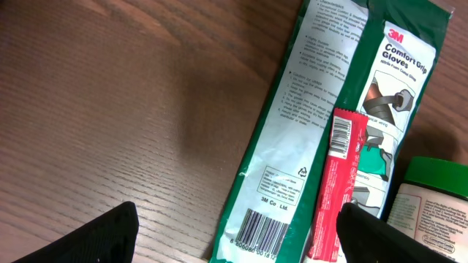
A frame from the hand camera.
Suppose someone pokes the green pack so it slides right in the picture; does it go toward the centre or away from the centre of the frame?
away from the centre
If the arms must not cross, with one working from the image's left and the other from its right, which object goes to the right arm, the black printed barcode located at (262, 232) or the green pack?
the green pack
